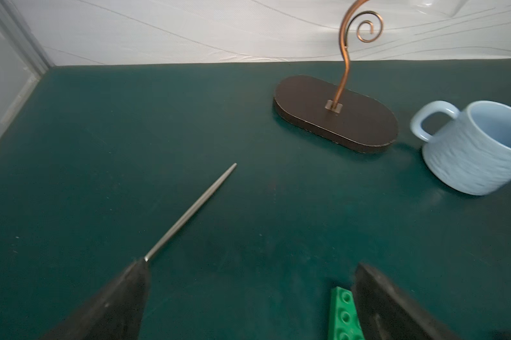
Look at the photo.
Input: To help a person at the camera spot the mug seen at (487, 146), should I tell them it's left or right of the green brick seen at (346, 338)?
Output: Right
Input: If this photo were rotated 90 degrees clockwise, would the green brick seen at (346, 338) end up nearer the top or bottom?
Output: Bottom
